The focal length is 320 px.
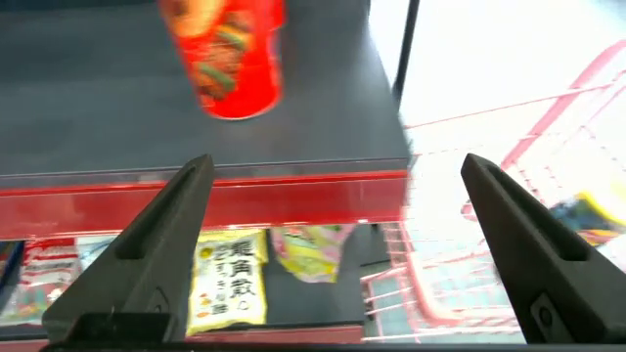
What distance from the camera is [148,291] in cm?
7.4

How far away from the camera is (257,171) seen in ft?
0.69

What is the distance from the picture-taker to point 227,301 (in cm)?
51.8

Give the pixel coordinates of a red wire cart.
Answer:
(548,176)

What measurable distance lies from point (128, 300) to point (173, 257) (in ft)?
0.07

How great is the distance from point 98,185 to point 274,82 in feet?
0.46

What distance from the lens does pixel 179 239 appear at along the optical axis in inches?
3.61

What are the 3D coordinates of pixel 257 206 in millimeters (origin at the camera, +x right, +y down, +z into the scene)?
(-36, 20, 217)

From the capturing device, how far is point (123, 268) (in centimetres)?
7.3

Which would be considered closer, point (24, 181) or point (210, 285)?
point (24, 181)

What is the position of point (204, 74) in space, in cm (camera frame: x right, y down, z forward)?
(-7.3, -7.0, 21.8)

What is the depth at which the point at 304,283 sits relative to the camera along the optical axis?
0.55 metres

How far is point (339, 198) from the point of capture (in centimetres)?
21.5

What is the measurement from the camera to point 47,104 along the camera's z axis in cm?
26.7

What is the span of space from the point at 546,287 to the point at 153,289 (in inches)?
3.69

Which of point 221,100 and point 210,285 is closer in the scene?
point 221,100

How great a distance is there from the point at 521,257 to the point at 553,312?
15mm
